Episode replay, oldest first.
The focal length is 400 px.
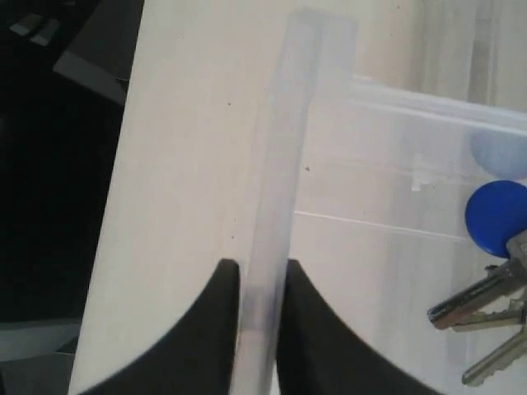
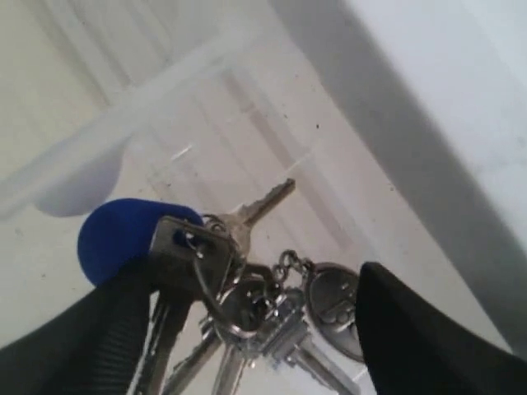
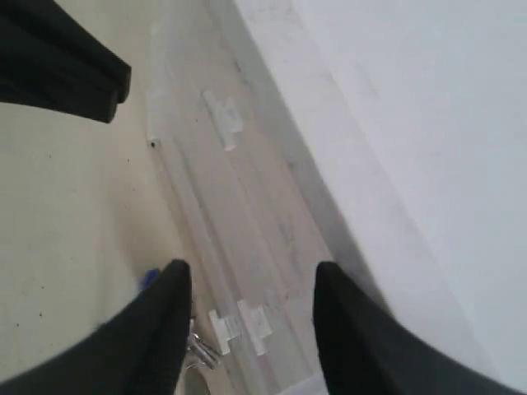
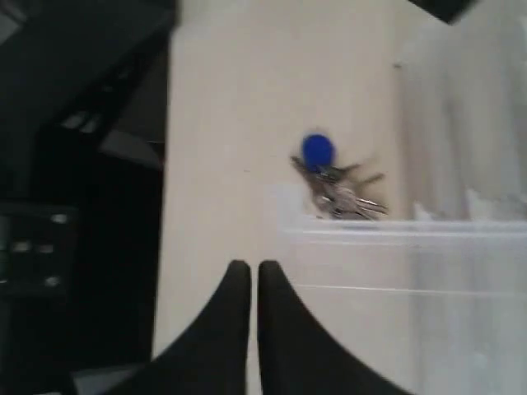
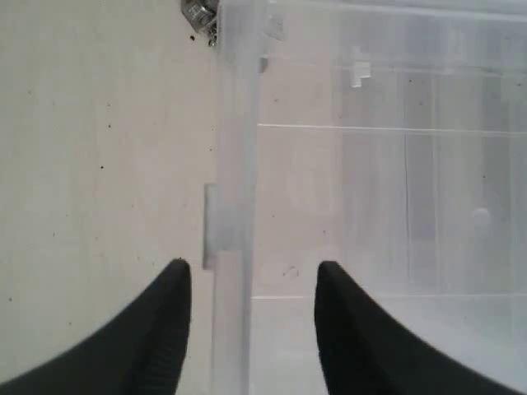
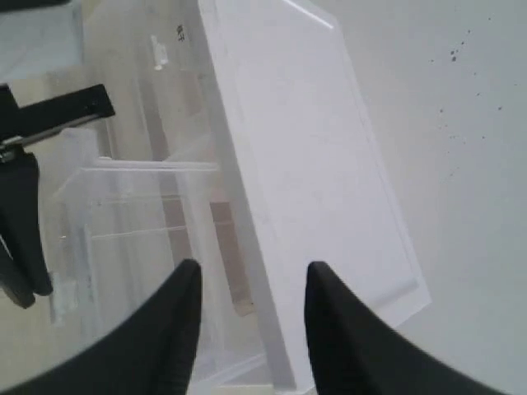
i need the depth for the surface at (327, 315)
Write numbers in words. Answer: Ten centimetres.
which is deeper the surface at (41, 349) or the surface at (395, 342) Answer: The surface at (41, 349).
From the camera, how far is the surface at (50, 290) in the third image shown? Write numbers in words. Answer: Twenty-eight centimetres.
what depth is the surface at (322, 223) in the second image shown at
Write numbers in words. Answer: Twenty-nine centimetres.
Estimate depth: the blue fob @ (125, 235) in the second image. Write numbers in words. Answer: Eleven centimetres.
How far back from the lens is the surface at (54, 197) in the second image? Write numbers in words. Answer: Twenty-four centimetres.
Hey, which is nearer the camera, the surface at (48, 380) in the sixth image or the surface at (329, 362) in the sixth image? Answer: The surface at (48, 380) in the sixth image.
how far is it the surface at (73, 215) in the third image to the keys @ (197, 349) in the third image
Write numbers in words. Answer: Fourteen centimetres.
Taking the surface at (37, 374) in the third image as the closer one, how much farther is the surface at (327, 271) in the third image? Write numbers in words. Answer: Five centimetres.
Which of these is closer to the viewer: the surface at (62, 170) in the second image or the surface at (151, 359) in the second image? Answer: The surface at (151, 359) in the second image.
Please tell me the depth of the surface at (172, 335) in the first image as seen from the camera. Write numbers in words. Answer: Eight centimetres.
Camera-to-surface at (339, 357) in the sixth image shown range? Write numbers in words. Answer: Nine centimetres.
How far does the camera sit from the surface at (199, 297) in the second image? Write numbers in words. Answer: Twelve centimetres.
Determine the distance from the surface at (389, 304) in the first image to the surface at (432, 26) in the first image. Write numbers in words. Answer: Twenty-four centimetres.
